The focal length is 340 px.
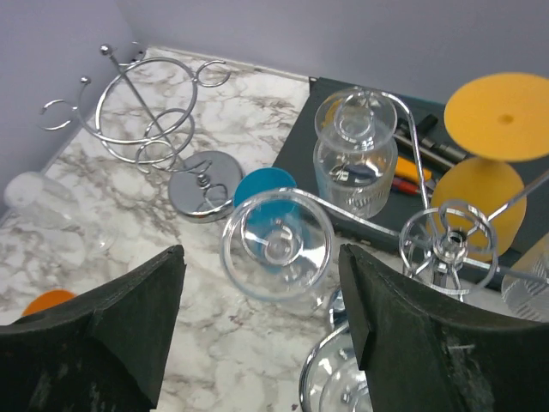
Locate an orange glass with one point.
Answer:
[489,164]

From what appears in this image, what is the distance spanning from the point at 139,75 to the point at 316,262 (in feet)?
2.592

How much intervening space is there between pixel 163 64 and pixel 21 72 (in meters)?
0.287

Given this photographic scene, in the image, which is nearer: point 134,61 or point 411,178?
point 411,178

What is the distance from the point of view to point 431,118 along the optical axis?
0.567 metres

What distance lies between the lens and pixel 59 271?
1.964 ft

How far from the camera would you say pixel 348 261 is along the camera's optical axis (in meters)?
0.138

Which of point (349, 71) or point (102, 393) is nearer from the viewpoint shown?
point (102, 393)

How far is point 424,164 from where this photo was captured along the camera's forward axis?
0.538m

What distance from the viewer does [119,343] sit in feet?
0.288

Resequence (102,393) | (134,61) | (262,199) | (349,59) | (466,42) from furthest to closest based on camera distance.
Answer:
1. (134,61)
2. (349,59)
3. (466,42)
4. (262,199)
5. (102,393)

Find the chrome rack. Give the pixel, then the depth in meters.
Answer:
(446, 245), 0.194 meters

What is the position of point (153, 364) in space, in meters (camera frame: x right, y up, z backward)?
(-0.041, -0.052, -0.112)

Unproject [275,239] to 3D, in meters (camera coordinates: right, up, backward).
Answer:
(-0.001, -0.019, -0.206)

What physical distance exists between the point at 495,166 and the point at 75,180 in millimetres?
725

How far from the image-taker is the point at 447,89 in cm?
59.7

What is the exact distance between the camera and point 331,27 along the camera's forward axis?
600mm

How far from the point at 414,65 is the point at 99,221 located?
0.643 metres

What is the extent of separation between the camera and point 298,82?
2.376 ft

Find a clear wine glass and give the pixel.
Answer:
[276, 245]
